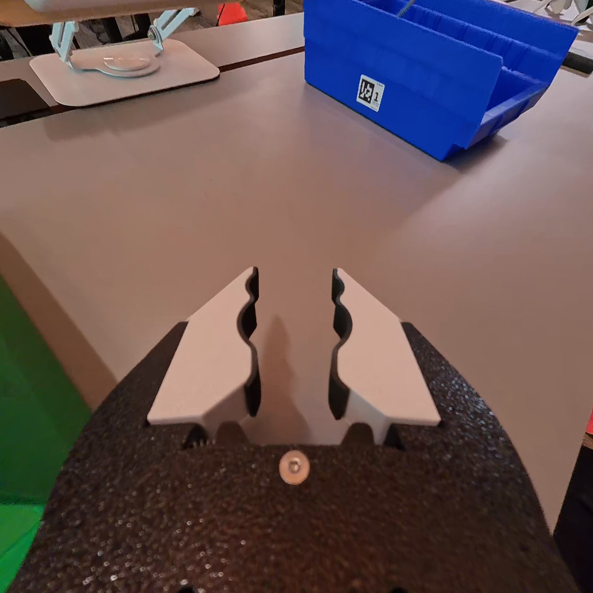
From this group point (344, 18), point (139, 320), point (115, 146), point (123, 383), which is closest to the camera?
point (123, 383)

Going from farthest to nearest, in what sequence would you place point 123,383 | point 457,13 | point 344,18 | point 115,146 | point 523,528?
point 457,13 → point 344,18 → point 115,146 → point 123,383 → point 523,528

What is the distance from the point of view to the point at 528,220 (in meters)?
0.277

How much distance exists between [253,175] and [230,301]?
0.720 ft

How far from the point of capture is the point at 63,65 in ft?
1.163

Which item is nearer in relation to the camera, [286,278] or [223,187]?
[286,278]

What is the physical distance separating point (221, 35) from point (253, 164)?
406 mm

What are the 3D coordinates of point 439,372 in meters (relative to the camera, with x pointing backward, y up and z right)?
(-0.075, -0.023, 0.043)

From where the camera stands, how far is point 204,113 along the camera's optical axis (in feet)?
1.089

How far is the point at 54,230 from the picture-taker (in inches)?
8.46

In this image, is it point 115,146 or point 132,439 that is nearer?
point 132,439

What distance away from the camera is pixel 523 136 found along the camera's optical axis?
373mm

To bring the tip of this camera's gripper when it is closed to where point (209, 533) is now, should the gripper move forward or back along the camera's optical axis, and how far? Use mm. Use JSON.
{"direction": "back", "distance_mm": 111}

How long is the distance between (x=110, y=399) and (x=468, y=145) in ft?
1.261

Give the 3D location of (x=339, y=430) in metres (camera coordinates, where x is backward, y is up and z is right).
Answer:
(-0.156, -0.084, 0.027)

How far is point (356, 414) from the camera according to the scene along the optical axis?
7.0 centimetres

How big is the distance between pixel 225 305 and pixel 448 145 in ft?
1.125

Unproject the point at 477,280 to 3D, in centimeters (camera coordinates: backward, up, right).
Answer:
(-22.8, 1.5, 16.6)

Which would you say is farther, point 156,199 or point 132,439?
point 156,199

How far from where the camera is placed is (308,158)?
30.1cm

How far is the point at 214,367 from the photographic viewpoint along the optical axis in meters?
0.076

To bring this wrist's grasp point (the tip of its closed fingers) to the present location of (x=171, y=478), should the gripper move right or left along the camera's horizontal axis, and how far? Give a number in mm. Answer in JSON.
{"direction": "left", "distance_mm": 24}

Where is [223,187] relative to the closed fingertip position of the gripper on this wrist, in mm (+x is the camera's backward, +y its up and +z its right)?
(-109, 100, -77)

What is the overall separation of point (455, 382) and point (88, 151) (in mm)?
385

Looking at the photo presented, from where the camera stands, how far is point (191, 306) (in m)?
0.191

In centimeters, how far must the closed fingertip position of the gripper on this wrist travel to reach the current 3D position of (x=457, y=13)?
51.8

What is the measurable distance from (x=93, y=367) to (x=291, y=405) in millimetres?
132
